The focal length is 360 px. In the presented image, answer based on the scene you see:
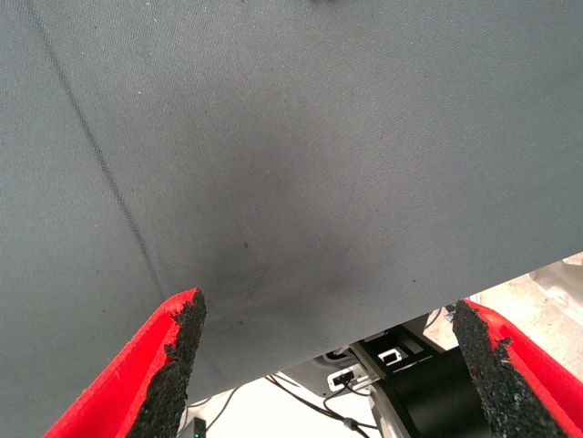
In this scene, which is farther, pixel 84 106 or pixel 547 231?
pixel 547 231

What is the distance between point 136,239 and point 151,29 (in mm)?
94

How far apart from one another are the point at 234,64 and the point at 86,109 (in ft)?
0.218

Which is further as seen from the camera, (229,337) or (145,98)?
(229,337)

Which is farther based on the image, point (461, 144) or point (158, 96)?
point (461, 144)

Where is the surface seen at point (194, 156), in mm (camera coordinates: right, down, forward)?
(-48, -31, 166)

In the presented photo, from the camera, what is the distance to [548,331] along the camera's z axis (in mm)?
1185

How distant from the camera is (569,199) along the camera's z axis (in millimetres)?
224

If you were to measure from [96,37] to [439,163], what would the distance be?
0.176 metres

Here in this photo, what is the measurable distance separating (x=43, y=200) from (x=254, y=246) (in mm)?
98

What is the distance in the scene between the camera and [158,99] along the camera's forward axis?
0.156 meters

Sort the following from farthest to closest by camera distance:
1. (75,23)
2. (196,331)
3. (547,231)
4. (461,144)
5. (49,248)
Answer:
(547,231), (461,144), (49,248), (75,23), (196,331)

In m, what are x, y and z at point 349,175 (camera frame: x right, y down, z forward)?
(0.027, -0.025, 0.187)

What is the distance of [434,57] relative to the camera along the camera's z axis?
0.588 feet

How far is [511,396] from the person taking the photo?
7.2cm

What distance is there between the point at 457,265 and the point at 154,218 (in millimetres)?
178

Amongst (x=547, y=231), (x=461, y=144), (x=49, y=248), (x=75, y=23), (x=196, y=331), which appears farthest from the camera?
(x=547, y=231)

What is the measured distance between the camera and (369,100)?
0.585 feet

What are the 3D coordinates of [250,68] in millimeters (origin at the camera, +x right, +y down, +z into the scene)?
(-22, -70, 161)

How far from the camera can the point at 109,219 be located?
0.541 feet

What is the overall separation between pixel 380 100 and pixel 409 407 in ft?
1.290

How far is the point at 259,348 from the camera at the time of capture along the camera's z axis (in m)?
0.203

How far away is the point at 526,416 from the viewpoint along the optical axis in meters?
0.068
